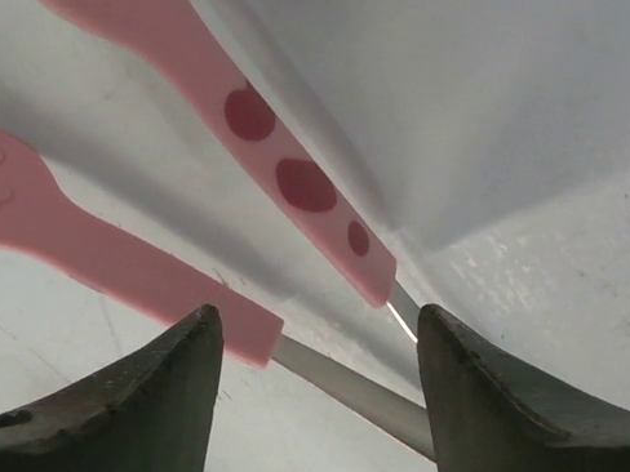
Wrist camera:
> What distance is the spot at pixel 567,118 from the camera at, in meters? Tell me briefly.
0.130 m or so.
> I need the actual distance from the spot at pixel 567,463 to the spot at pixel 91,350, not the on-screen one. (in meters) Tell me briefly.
It comes to 0.214 m.
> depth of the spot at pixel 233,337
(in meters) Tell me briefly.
About 0.174 m.
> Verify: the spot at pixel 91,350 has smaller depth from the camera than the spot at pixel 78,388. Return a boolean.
False
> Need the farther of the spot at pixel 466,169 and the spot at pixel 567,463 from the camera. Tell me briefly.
The spot at pixel 466,169 is the more distant one.
